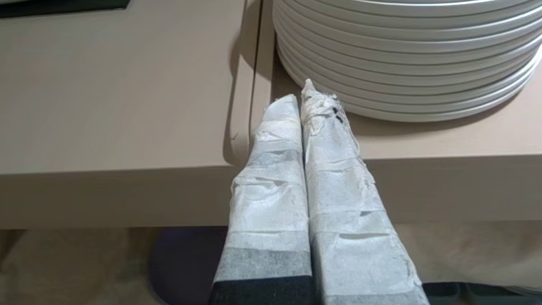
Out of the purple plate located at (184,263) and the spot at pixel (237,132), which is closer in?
The spot at pixel (237,132).
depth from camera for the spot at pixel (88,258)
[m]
Roughly 0.774 metres.
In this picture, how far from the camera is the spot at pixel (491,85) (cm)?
Roughly 32.8 centimetres.
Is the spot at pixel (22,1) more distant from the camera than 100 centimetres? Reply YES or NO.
NO.
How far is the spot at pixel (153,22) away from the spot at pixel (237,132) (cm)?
Roughly 25.0 centimetres.
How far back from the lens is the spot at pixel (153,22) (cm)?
Roughly 50.4 centimetres.
